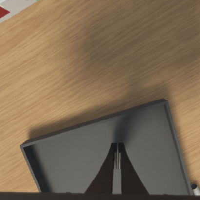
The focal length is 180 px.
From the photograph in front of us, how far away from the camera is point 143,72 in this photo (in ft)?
0.46

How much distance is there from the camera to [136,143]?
0.15m

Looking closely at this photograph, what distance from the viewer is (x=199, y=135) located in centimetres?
14.3

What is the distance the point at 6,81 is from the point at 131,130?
4.18 inches

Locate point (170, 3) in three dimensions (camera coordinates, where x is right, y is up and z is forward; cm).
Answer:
(5.3, 7.2, 12.9)

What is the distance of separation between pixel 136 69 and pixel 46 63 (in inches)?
2.79

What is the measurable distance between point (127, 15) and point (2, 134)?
138 mm

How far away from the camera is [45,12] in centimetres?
13.8

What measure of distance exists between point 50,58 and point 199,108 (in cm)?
12.5

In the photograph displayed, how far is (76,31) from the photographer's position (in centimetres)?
13.8

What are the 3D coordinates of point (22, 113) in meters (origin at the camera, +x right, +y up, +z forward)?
(-0.062, -0.011, 0.153)

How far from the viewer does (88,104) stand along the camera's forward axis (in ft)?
0.48

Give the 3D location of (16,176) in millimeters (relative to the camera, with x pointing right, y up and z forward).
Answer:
(-71, -66, 163)

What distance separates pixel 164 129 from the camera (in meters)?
0.14

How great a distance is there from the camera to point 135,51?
0.14 m

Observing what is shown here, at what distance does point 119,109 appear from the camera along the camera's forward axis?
0.15 meters
